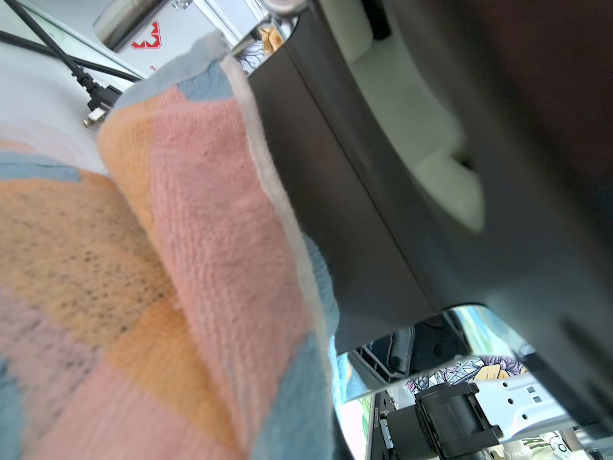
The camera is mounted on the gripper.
**Question:** camera to the spot at pixel 409,410 distance pls
**Answer:** about 39.1 cm

**Question:** How much distance separates the camera from the spot at pixel 31,150?
**Answer:** about 15.8 cm

**Question:** From the camera, how far is the spot at pixel 439,290?
**Answer:** about 10.0 cm

**Question:** Report the point-to-point distance between the spot at pixel 7,121 and the spot at pixel 310,81.
**Answer:** about 19.3 cm

**Question:** How far into the scene is the spot at pixel 328,180, counting from the camera?
**Answer:** about 11.4 cm

**Question:** Is the spot at pixel 429,228 or is the spot at pixel 7,121 the farther one from the camera?
**Answer:** the spot at pixel 7,121

**Question:** Give me the depth of the spot at pixel 310,81.
**Answer:** about 11.3 cm

